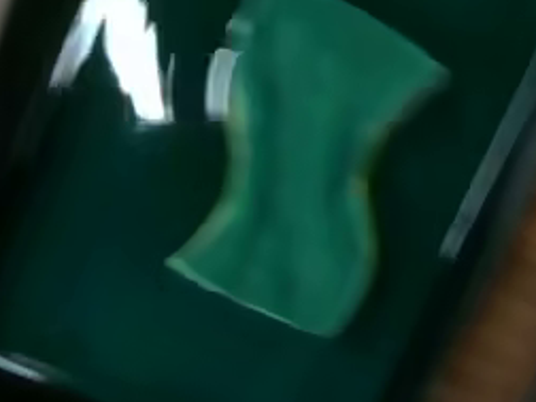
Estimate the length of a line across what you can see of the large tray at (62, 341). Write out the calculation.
Physical size ≈ 20.3 cm
Edges: (0, 40), (498, 248)
Apparent size = √((498 − 0)² + (248 − 40)²) = 540 px
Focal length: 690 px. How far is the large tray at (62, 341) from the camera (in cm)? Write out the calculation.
Depth = focal length × physical size / apparent size = 690 × 20.3 / 540 = 25.9 cm
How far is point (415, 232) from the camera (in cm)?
28.2
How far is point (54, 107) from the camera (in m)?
0.267
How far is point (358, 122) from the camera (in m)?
0.261
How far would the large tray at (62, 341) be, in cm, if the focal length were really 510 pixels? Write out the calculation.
Depth = focal length × physical size / apparent size = 510 × 20.3 / 540 = 19.2 cm
